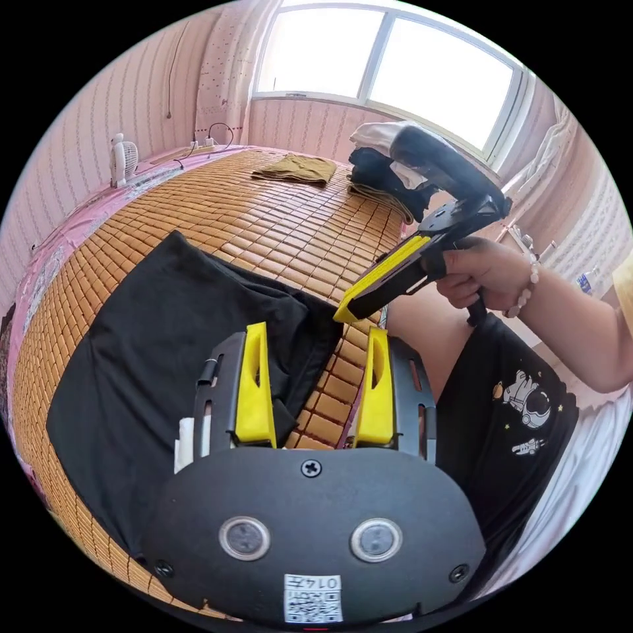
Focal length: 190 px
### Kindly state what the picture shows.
The picture shows a wide-angle view of two black grippers with yellow fingers above a tiled mat on which a black garment is spread and other clothes are folded.

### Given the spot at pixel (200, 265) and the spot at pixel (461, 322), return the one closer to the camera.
the spot at pixel (461, 322)

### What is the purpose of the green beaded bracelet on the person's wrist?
The bracelet is white, not green; its purpose is not evident.

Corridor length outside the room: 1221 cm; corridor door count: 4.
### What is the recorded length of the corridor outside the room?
The recorded length of the corridor is 1221 cm.

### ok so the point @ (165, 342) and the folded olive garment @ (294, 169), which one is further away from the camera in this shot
the folded olive garment

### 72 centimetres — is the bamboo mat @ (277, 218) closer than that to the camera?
yes

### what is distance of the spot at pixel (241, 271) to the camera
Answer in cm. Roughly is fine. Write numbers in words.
twenty-five centimetres

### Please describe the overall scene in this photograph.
A person wearing dark shorts with an astronaut design sits on a bed covered with a brown tiled mat, holding a black and yellow gripper. A black garment is spread out in front, while folded clothing lies farther back near a bright window. The room has pink patterned walls, and a small white fan stands on the left.

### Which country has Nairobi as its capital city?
Kenya.

